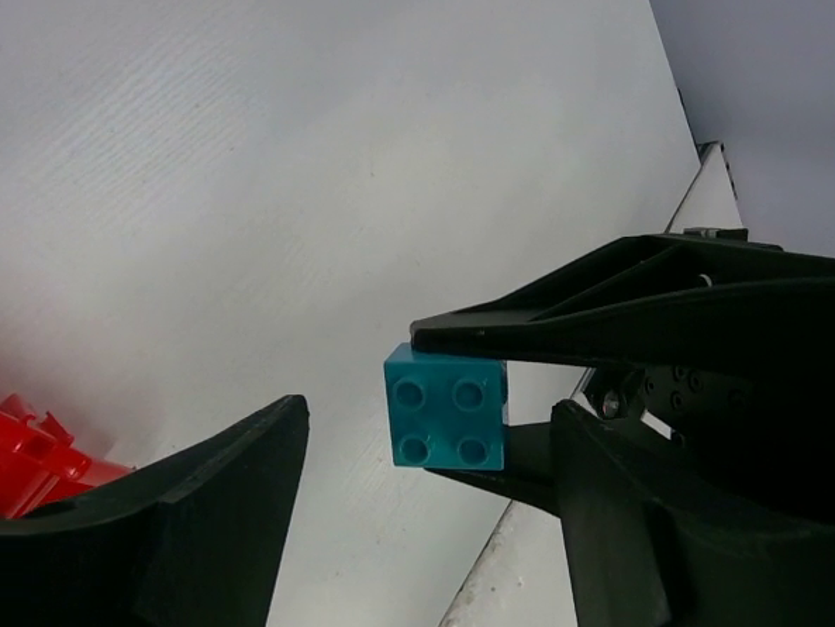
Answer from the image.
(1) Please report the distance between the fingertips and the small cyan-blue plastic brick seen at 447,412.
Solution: 0.3 inches
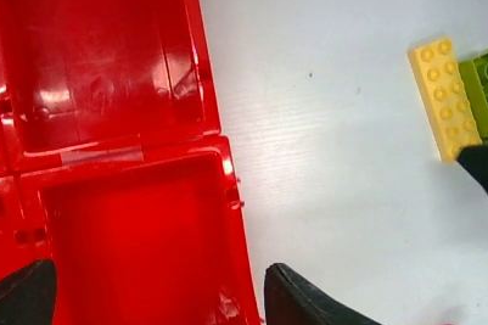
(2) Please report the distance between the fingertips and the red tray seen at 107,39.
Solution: 9.0 inches
